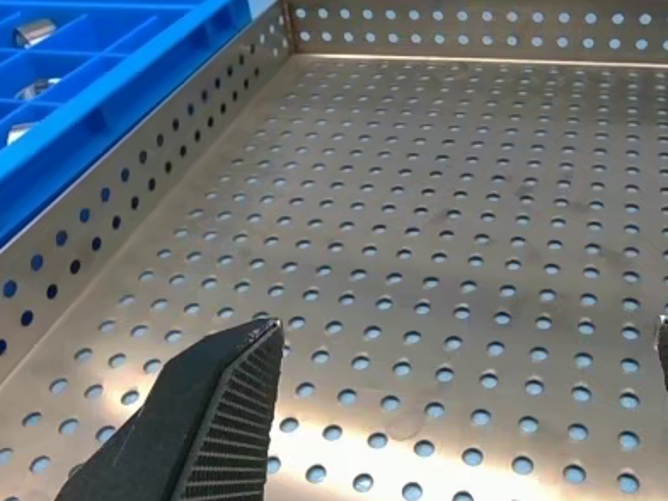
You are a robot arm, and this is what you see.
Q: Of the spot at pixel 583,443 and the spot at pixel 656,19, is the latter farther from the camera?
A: Yep
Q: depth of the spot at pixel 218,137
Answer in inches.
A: 16.8 inches
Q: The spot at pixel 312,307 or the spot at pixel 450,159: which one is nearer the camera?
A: The spot at pixel 312,307
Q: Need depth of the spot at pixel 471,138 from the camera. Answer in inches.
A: 15.4 inches
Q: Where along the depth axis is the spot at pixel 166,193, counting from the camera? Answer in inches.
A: 14.9 inches
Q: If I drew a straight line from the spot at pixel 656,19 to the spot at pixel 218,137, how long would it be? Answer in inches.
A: 11.4 inches
